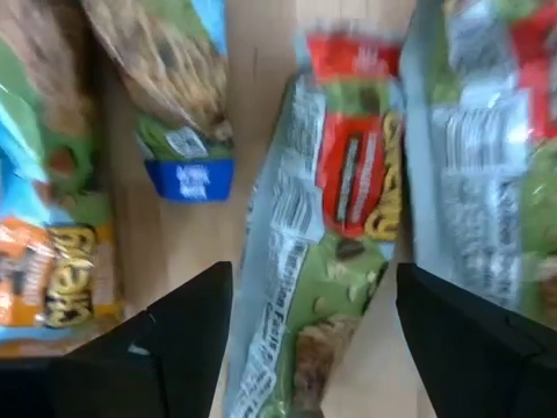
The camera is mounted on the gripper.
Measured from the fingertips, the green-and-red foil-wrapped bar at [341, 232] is 2.2cm away.
